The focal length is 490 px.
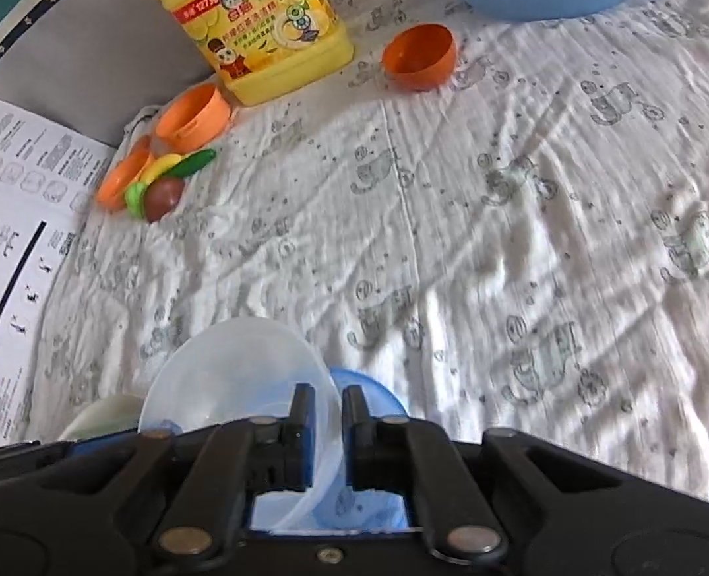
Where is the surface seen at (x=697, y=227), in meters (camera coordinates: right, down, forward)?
(0.193, -0.033, 0.224)

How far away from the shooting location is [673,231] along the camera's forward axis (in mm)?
231

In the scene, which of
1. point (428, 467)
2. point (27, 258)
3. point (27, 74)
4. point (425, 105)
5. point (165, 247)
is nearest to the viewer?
point (428, 467)

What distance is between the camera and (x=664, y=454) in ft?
0.601

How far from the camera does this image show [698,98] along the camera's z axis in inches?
10.44

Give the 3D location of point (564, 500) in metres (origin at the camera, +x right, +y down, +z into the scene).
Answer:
(0.032, 0.032, 0.063)

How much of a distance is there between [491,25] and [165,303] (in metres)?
0.391

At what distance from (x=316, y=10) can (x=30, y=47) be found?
1.738ft

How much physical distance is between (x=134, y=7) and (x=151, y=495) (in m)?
0.703

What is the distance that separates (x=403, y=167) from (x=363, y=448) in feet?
0.961

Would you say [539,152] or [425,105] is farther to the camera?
[425,105]

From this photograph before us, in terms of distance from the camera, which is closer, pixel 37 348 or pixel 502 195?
pixel 502 195

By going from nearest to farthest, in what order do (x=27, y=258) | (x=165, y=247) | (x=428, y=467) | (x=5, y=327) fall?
1. (x=428, y=467)
2. (x=165, y=247)
3. (x=5, y=327)
4. (x=27, y=258)

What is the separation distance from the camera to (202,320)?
363 millimetres

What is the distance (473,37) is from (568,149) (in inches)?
7.03

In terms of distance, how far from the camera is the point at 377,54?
45.9 cm

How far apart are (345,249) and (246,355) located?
0.587ft

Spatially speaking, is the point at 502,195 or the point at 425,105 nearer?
the point at 502,195

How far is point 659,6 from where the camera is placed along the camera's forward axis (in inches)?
12.79

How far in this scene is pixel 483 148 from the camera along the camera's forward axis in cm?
33.7

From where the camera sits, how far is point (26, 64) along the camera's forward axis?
627 millimetres

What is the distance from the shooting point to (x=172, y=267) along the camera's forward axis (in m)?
0.423

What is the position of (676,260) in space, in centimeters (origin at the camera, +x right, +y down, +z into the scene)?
(17.4, -1.4, 22.4)
